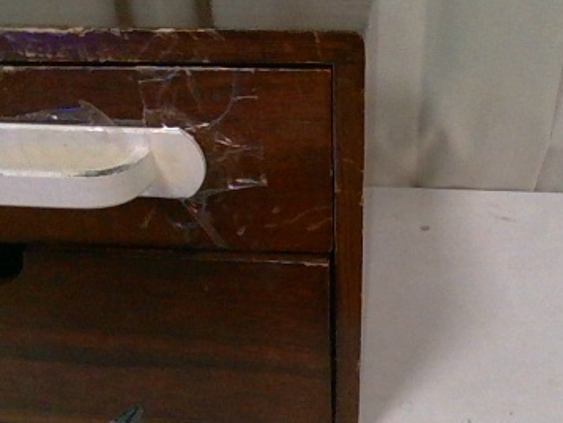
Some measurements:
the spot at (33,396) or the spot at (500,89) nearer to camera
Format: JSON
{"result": "spot at (33,396)"}
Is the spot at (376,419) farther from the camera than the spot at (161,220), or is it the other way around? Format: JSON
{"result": "spot at (376,419)"}
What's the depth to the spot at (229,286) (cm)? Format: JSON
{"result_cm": 29.3}
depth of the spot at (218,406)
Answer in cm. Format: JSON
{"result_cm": 33.2}
